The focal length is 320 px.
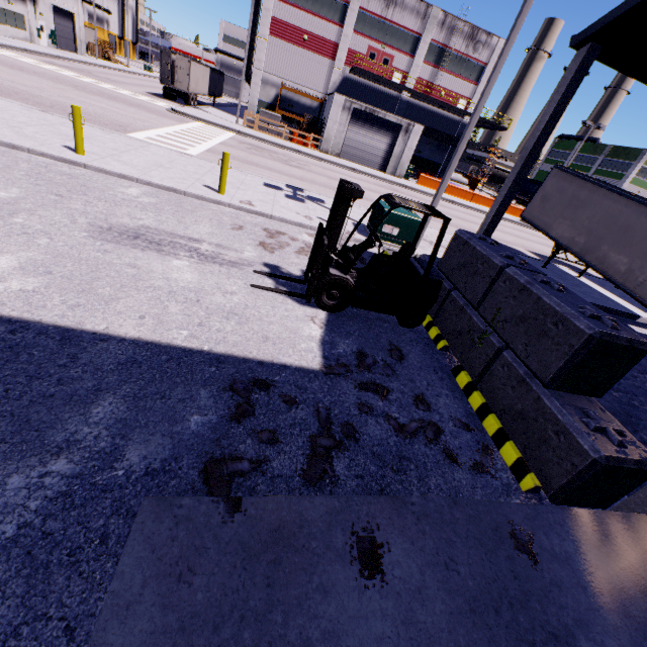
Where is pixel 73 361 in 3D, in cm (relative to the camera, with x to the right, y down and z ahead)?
(-277, 42, 359)

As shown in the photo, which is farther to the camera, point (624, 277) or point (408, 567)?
point (624, 277)

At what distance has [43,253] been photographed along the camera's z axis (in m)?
5.07

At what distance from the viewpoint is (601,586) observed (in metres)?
2.81

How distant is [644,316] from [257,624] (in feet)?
58.7

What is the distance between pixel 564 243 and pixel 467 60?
32311mm

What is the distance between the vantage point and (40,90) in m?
16.7

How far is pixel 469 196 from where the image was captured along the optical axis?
34938 millimetres

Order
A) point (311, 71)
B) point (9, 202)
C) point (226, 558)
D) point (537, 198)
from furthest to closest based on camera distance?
point (311, 71) → point (537, 198) → point (9, 202) → point (226, 558)

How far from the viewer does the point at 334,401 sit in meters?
4.26

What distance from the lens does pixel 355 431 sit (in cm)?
396

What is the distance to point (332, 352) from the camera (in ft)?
16.9

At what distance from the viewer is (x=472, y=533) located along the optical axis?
2875 mm

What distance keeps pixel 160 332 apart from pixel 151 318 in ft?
1.06

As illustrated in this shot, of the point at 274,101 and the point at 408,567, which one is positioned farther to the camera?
the point at 274,101

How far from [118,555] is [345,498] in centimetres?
178

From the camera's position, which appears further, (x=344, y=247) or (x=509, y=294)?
(x=344, y=247)

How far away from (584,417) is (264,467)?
13.1 ft

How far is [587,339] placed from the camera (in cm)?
392

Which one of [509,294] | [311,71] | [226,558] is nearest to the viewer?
[226,558]

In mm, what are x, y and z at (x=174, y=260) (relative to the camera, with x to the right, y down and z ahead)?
(-2807, -1189, 6090)

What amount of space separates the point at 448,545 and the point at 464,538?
20 centimetres

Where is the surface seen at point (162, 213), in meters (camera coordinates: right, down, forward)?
(-3.86, -2.63, 7.75)
